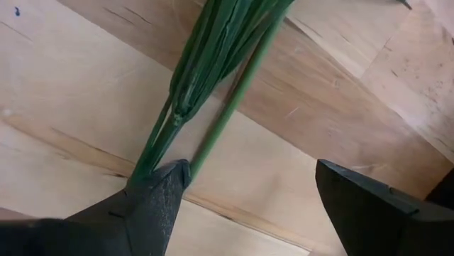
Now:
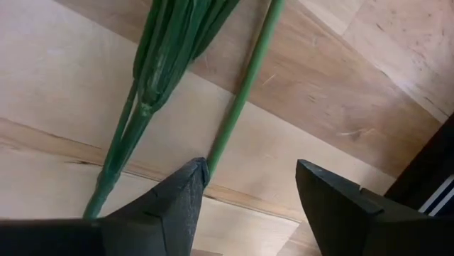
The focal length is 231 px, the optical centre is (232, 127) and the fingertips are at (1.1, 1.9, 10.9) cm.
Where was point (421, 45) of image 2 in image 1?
[433, 91]
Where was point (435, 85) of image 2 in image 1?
[447, 128]
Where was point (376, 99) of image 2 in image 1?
[389, 137]
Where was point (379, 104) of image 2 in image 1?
[392, 142]
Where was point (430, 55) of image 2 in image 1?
[442, 100]
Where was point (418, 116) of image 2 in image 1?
[430, 156]
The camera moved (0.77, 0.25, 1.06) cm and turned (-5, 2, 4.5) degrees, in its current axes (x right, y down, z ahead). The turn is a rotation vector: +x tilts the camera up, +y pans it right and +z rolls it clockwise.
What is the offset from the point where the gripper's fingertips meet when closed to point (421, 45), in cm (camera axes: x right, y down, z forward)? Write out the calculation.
In image 1: (433, 91)
Lens distortion: small, but the shift is too small to rely on once the turn is undone
Depth: about 12.2 cm
Right of the camera = (x - centre x) * depth / focal length = (421 - 232) * 12.2 / 231 = 10.0 cm
Down from the camera = (y - centre y) * depth / focal length = (45 - 127) * 12.2 / 231 = -4.3 cm
Offset = (right, down, depth) - fingertips = (10.0, -4.3, 12.2) - (1.1, 1.9, 10.9) = (8.9, -6.2, 1.3) cm
Between the fingers? no
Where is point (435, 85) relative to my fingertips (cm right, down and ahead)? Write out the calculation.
In image 1: (447, 128)
Lens distortion: small
With the camera's turn undone = (447, 128) rotated by (5, -2, -4.5) degrees = (432, 92)
Disparity in y = 92 - 85 = 7 px, too small to triangulate
Depth: about 13.7 cm
Right of the camera: about 12.2 cm
Down from the camera: about -2.5 cm
Offset = (right, down, depth) - fingertips = (12.2, -2.5, 13.7) - (1.1, 1.9, 10.9) = (11.1, -4.4, 2.8) cm
Between the fingers? no
